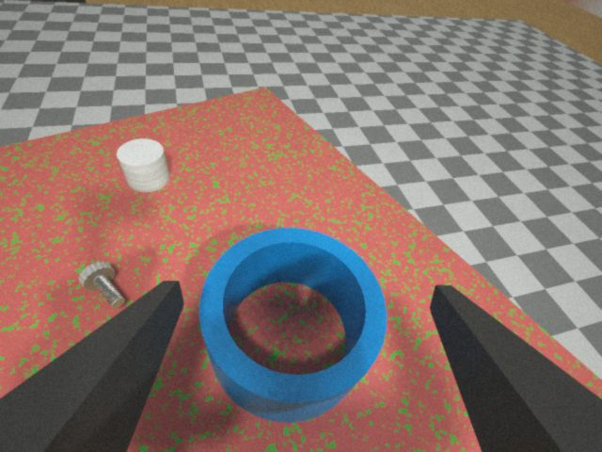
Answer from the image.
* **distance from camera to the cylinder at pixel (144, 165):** 25 centimeters
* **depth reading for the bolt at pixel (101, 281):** 20 centimeters
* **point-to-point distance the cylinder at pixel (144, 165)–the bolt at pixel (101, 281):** 10 centimeters
